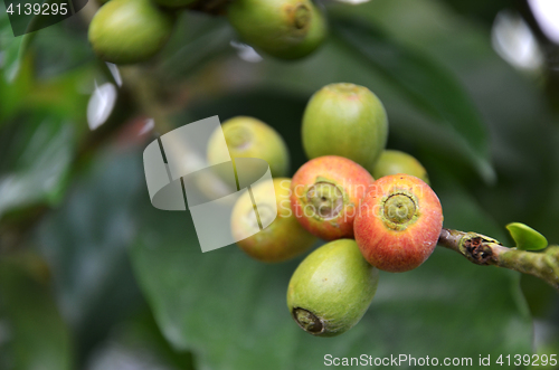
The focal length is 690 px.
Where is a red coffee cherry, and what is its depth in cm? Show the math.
Position in the image: (398, 223)
Edge pixels: (385, 269), (411, 176)
Size in pixels = √((411 - 385)² + (269 - 176)²) = 97 px
Real size ≈ 1.4 cm
Depth = focal length × real size / size in pixels = 690 × 1.4 / 97 = 10.0 cm
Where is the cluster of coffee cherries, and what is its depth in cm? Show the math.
Position in the image: (338, 206)
Edge pixels: (320, 89), (356, 322)
Size in pixels = √((356 - 320)² + (322 - 89)²) = 236 px
Real size ≈ 3.7 cm
Depth = focal length × real size / size in pixels = 690 × 3.7 / 236 = 10.8 cm
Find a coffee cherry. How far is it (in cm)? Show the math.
Position in the image: (331, 288)
Edge pixels: (304, 330), (358, 248)
Size in pixels = √((358 - 304)² + (330 - 248)²) = 98 px
Real size ≈ 1.5 cm
Depth = focal length × real size / size in pixels = 690 × 1.5 / 98 = 10.6 cm
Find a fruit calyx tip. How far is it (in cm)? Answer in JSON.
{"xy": [325, 199], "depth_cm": 10.7}
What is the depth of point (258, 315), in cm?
15.5
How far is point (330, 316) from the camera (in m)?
0.104
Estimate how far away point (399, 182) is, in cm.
10.1
